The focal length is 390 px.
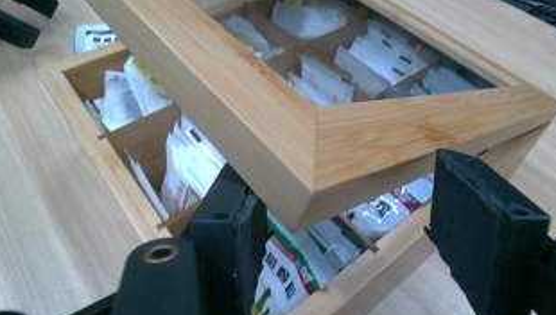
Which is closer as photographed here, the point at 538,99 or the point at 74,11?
the point at 538,99

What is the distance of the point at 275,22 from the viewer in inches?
11.46

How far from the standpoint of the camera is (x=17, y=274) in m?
0.25

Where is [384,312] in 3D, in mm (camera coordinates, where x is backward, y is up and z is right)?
(-228, -93, 64)

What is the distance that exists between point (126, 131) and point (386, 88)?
159mm

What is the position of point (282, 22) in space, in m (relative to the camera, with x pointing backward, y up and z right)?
(-0.295, 0.103, 0.004)

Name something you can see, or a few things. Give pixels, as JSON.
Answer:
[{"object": "raised lid", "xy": [314, 129]}]

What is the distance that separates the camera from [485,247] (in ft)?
0.23

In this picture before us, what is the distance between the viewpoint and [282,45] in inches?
10.67

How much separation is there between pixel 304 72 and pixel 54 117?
211 mm

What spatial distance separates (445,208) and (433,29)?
221 millimetres

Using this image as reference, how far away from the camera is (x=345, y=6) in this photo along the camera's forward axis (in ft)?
1.02

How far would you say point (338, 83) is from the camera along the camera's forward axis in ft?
0.83

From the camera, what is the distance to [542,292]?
64mm

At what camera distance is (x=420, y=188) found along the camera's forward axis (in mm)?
192

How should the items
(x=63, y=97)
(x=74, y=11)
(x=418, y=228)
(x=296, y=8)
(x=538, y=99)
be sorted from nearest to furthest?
(x=418, y=228)
(x=538, y=99)
(x=63, y=97)
(x=296, y=8)
(x=74, y=11)

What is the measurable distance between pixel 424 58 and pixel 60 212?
273 millimetres

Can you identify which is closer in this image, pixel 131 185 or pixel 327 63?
pixel 131 185
